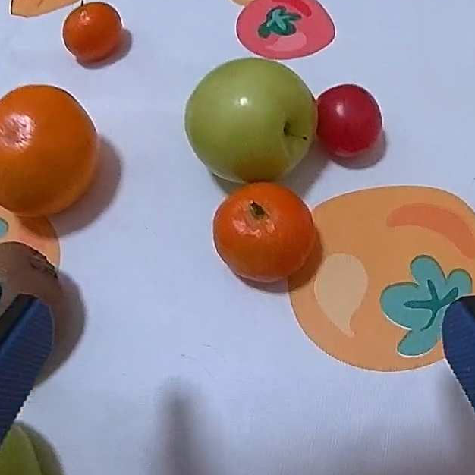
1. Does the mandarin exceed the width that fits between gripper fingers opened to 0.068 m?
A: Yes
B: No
B: No
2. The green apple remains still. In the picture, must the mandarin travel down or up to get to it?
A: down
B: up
B: up
